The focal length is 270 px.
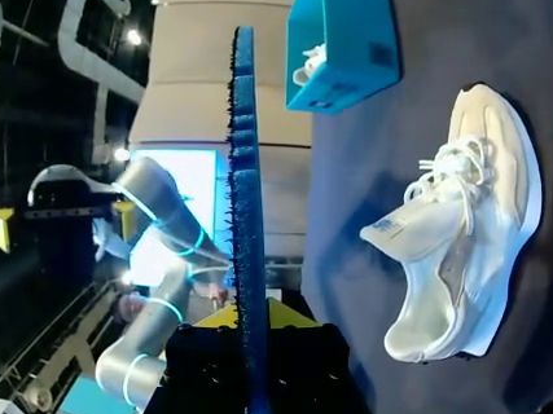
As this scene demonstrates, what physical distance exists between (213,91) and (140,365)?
216.7 centimetres

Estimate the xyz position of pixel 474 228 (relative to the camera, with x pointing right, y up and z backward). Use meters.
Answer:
(0.163, -0.019, -0.180)

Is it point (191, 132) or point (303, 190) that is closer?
point (191, 132)

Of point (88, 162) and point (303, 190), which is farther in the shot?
point (88, 162)

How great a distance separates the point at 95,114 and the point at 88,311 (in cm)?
417.9

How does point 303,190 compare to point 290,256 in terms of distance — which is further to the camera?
point 290,256

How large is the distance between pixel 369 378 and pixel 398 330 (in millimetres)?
316

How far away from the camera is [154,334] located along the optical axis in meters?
0.49

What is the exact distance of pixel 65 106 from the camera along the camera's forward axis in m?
3.56

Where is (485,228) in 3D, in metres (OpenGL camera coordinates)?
(0.177, -0.019, -0.181)

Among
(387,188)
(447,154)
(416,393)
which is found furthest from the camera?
(387,188)

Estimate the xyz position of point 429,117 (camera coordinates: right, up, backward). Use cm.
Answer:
(22.7, 12.9, -34.1)

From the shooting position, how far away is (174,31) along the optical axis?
1979mm

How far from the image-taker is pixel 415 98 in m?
0.37

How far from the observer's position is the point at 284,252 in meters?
2.40

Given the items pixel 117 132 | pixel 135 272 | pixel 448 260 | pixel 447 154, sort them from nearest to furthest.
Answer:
1. pixel 448 260
2. pixel 447 154
3. pixel 135 272
4. pixel 117 132

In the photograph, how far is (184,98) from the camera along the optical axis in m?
2.06

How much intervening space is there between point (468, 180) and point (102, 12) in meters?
6.28

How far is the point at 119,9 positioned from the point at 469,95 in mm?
6509

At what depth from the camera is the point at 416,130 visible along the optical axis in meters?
0.38

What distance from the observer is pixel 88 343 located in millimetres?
4408

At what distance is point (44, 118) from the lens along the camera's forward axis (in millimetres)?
3130

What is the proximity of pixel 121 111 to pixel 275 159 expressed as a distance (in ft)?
15.17
